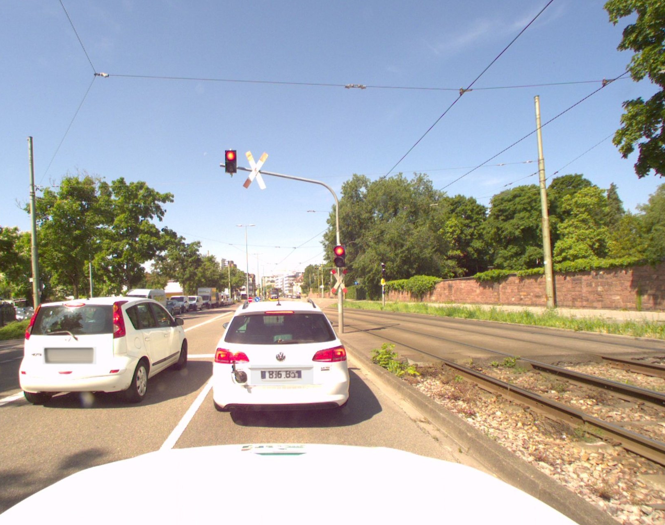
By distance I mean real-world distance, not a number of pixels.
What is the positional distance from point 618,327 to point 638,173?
7.23 meters

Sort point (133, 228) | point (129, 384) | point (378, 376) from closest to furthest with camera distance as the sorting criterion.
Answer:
point (129, 384)
point (378, 376)
point (133, 228)

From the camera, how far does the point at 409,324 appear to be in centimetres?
1662

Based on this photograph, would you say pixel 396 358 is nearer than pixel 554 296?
Yes

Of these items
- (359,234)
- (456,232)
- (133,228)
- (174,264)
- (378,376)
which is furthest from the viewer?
(456,232)

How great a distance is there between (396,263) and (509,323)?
36.8 meters

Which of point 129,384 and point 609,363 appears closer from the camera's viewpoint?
point 129,384

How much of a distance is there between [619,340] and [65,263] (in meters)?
25.2

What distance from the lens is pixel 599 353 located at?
28.5ft

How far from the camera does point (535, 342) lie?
35.0 feet

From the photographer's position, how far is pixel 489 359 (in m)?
8.41

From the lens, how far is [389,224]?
5291cm

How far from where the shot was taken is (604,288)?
19.8 metres

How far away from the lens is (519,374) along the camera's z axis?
7.55 meters

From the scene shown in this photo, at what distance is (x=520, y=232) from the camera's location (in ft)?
268

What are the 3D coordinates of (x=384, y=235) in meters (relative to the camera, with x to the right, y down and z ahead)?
(5.99, -3.24, 51.91)

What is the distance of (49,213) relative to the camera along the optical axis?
21165 mm

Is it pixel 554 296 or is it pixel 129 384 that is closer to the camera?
pixel 129 384

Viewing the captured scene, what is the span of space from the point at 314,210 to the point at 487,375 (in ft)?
51.0

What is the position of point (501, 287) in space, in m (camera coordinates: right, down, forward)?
(10.45, 1.66, 27.54)

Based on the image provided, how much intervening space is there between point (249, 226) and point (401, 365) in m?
42.8

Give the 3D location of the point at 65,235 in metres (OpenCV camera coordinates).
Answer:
(-15.75, -1.65, 21.35)

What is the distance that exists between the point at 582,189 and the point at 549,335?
250 ft
